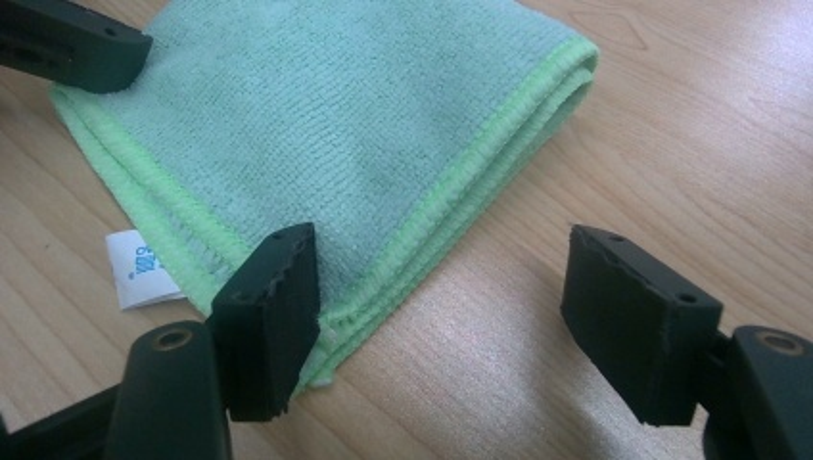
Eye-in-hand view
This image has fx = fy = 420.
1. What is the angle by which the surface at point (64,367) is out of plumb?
90 deg
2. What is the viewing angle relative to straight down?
26 deg
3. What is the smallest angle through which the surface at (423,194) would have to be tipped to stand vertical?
76 deg
